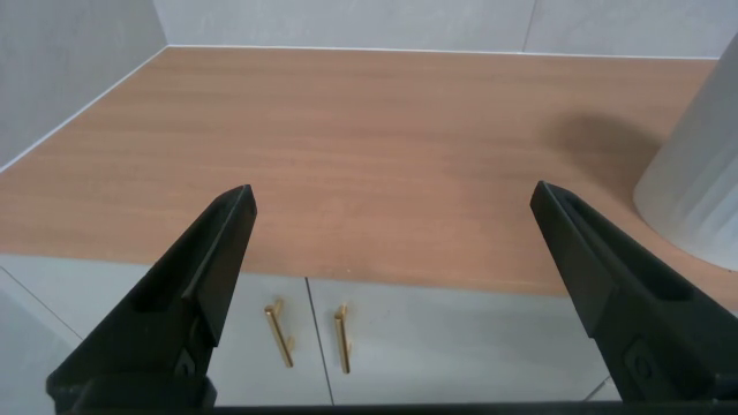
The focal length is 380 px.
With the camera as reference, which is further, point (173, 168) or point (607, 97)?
point (607, 97)

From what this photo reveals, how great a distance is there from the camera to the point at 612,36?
2.489ft

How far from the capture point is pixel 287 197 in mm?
463

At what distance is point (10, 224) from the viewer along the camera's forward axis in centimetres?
43.7

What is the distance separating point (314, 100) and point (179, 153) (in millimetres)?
238

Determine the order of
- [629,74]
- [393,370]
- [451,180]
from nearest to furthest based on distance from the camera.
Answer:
[451,180] < [393,370] < [629,74]

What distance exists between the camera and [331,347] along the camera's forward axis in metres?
0.55

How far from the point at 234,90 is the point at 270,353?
46.1cm

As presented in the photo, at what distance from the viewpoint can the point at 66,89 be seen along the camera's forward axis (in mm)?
608

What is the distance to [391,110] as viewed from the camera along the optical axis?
625 mm

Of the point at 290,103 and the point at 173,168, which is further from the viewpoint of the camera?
the point at 290,103

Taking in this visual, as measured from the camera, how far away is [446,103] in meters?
0.64

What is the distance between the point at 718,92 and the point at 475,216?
0.25m

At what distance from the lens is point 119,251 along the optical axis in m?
0.40

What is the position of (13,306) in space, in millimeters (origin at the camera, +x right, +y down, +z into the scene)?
(-506, 135, 523)

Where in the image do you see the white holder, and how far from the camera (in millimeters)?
(703, 161), 353 millimeters

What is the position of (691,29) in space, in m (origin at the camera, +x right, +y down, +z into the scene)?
(0.647, -0.365, 0.740)

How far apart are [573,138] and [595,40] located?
0.35 metres
